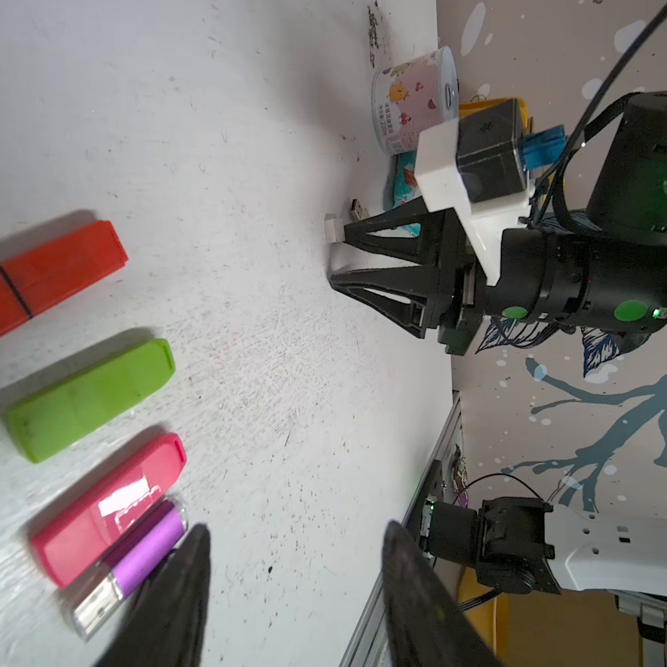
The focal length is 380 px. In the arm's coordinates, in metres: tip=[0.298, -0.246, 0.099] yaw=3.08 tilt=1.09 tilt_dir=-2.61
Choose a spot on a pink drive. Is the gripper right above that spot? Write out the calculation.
Pink drive: pixel (109, 508)
Spot straight below the gripper: (117, 482)
Error right in the picture ≈ -0.003 m
Error up in the picture ≈ -0.007 m
Picture right, in the arm's axes = (cos(yaw), sin(yaw)) = (cos(3.08), sin(3.08)) = (-0.998, 0.062)
Picture up, in the arm's axes = (-sin(yaw), cos(yaw)) = (-0.062, -0.998)
Move = error right × picture right + error up × picture up = -0.003 × (-0.998, 0.062) + (-0.007) × (-0.062, -0.998) = (0.003, 0.007) m
New position = tip + move = (0.298, -0.246) + (0.003, 0.007) = (0.301, -0.239) m
Length of the move = √(0.003² + 0.007²) = 0.008 m
Lined up (within 0.02 m)? 0.008 < 0.02, so yes
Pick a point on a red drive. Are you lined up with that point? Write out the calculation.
Red drive: pixel (26, 285)
Spot straight below the gripper: (117, 482)
Error right in the picture ≈ -0.032 m
Error up in the picture ≈ 0.063 m
Picture right, in the arm's axes = (cos(yaw), sin(yaw)) = (cos(3.08), sin(3.08)) = (-0.998, 0.062)
Picture up, in the arm's axes = (-sin(yaw), cos(yaw)) = (-0.062, -0.998)
Move = error right × picture right + error up × picture up = -0.032 × (-0.998, 0.062) + 0.063 × (-0.062, -0.998) = (0.028, -0.065) m
New position = tip + move = (0.298, -0.246) + (0.028, -0.065) = (0.326, -0.311) m
Length of the move = √(0.028² + (-0.065)²) = 0.071 m
Lined up (within 0.02 m)? 0.071 ≥ 0.02, so no
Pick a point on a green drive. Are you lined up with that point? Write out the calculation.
Green drive: pixel (90, 399)
Spot straight below the gripper: (117, 482)
Error right in the picture ≈ -0.012 m
Error up in the picture ≈ 0.029 m
Picture right, in the arm's axes = (cos(yaw), sin(yaw)) = (cos(3.08), sin(3.08)) = (-0.998, 0.062)
Picture up, in the arm's axes = (-sin(yaw), cos(yaw)) = (-0.062, -0.998)
Move = error right × picture right + error up × picture up = -0.012 × (-0.998, 0.062) + 0.029 × (-0.062, -0.998) = (0.010, -0.030) m
New position = tip + move = (0.298, -0.246) + (0.010, -0.030) = (0.308, -0.276) m
Length of the move = √(0.010² + (-0.030)²) = 0.032 m
Lined up (within 0.02 m)? 0.032 ≥ 0.02, so no
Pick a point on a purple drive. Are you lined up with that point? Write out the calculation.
Purple drive: pixel (138, 554)
Spot straight below the gripper: (117, 482)
Error right in the picture ≈ 0.011 m
Error up in the picture ≈ -0.028 m
Picture right, in the arm's axes = (cos(yaw), sin(yaw)) = (cos(3.08), sin(3.08)) = (-0.998, 0.062)
Picture up, in the arm's axes = (-sin(yaw), cos(yaw)) = (-0.062, -0.998)
Move = error right × picture right + error up × picture up = 0.011 × (-0.998, 0.062) + (-0.028) × (-0.062, -0.998) = (-0.009, 0.029) m
New position = tip + move = (0.298, -0.246) + (-0.009, 0.029) = (0.289, -0.217) m
Length of the move = √((-0.009)² + 0.029²) = 0.030 m
Lined up (within 0.02 m)? 0.030 ≥ 0.02, so no
